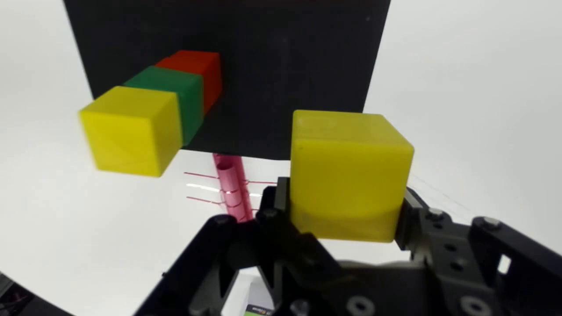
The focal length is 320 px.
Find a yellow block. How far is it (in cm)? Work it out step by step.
Pixel: (352, 152)
Edges: (290, 172), (406, 179)
Size in the image = √((406 − 290)² + (179 − 172)²) = 116 px
Actual size ≈ 5.1 cm
Distance = focal length × actual size ÷ size in the image = 320 × 5.1 ÷ 116 = 14.1 cm
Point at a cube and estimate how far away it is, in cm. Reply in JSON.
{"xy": [156, 78], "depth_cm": 26.9}
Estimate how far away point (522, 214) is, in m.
0.496
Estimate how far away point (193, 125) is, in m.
0.292
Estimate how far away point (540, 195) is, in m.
0.474
